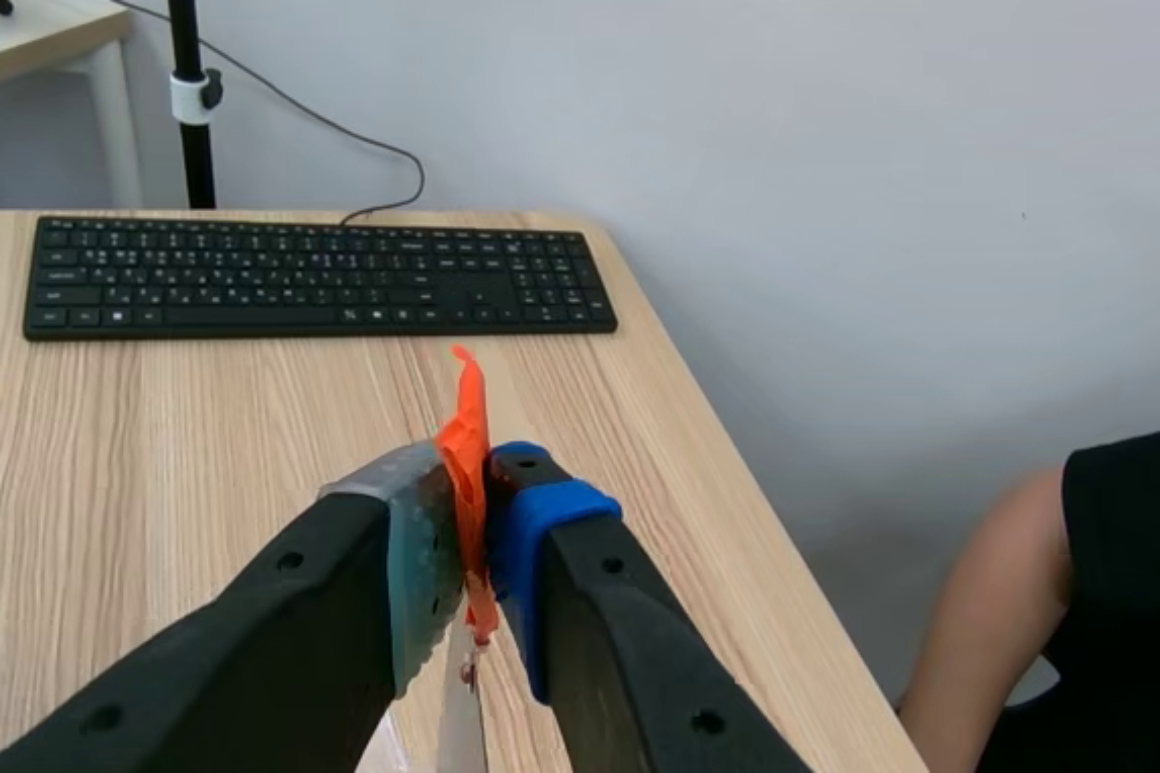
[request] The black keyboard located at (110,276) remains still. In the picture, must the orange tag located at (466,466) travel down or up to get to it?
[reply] Up
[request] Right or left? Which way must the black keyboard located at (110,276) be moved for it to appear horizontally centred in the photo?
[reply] Right
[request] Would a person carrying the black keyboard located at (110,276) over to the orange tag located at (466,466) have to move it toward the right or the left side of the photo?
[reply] Right
